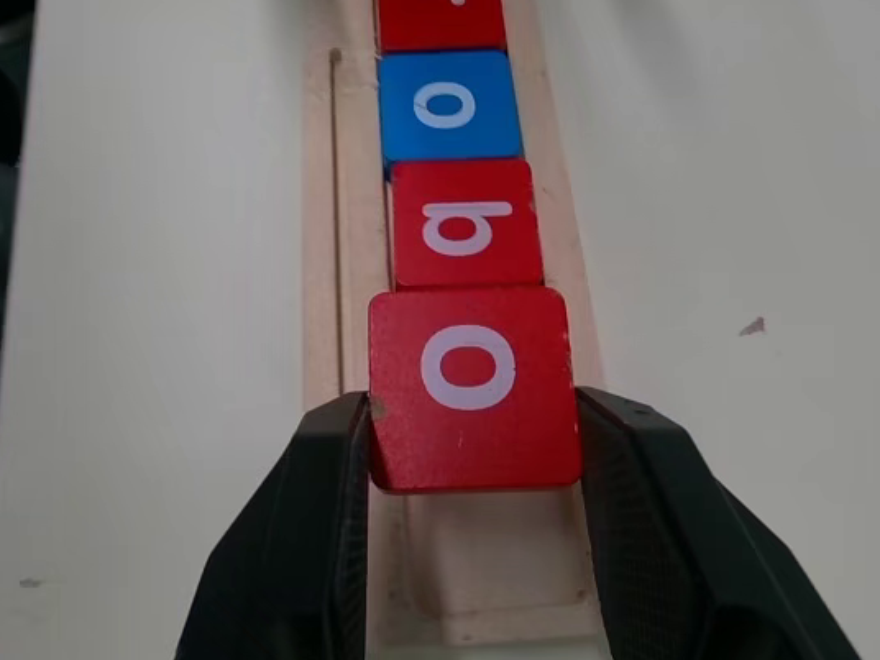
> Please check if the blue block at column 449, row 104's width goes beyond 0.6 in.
yes
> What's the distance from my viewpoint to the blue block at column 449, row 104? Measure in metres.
I'd estimate 0.136 m.
